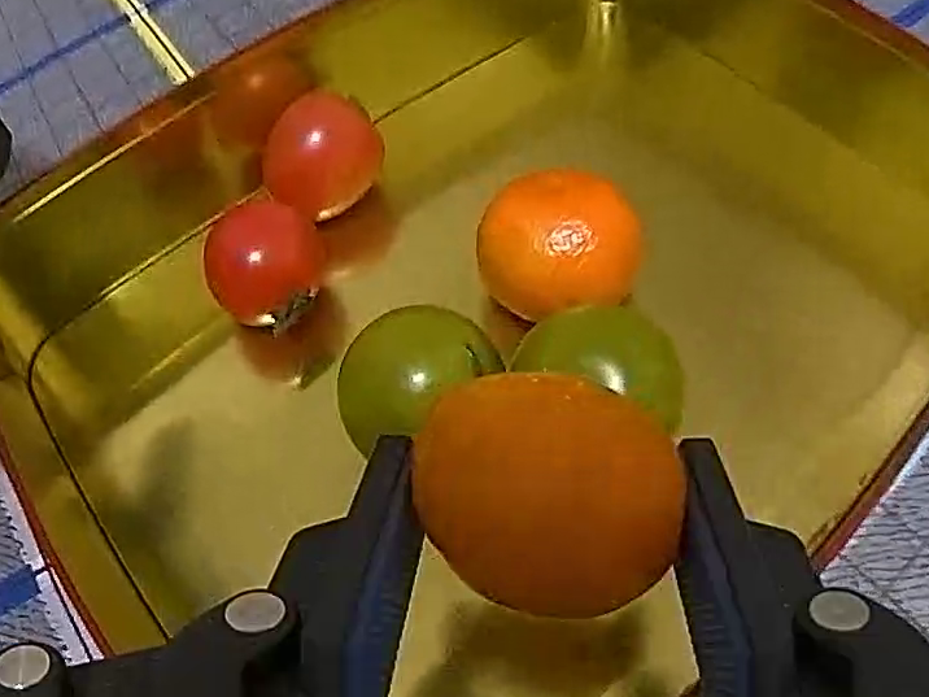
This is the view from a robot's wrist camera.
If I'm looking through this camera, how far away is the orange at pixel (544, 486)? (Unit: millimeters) Its depth is about 95 millimeters.
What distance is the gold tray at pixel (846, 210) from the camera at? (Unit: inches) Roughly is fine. Roughly 9 inches.
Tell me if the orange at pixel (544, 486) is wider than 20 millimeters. Yes
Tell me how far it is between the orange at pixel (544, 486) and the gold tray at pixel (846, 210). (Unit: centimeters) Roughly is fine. About 16 centimeters.
